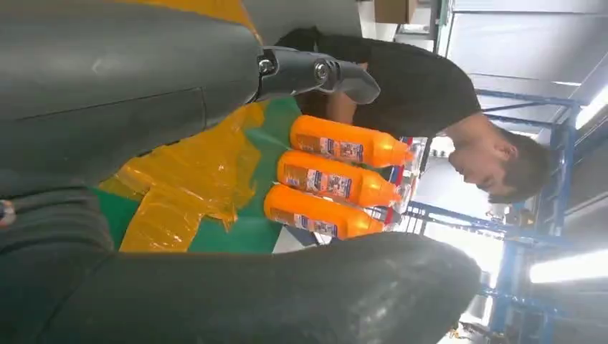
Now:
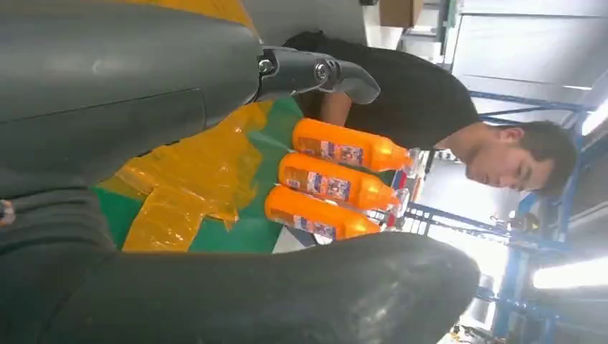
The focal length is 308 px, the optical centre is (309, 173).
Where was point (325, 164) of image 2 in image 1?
[324, 161]
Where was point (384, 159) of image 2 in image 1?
[385, 155]
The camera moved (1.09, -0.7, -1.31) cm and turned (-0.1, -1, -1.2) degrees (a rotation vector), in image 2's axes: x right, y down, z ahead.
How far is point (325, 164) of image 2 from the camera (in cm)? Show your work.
Same point in image 1: (324, 161)
Lens distortion: small
Corrected for the turn = (324, 161) rotated by (0.1, 1, 1.2) degrees = (330, 161)
Disparity in x = 330 - 325 = 5 px, too small to triangulate
Depth ≈ 71.2 cm
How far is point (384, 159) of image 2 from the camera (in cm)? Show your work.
Same point in image 1: (385, 155)
Lens distortion: small
Corrected for the turn = (385, 155) rotated by (0.1, 1, 1.2) degrees = (391, 156)
Disparity in x = 391 - 384 = 7 px, too small to triangulate
Depth ≈ 68.0 cm
